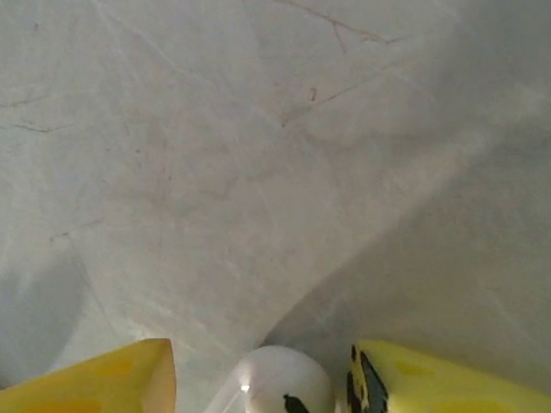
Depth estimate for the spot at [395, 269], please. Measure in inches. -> approximately 3.5 inches
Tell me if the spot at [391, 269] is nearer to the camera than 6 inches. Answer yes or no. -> yes
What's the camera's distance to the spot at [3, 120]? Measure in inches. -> approximately 4.6 inches
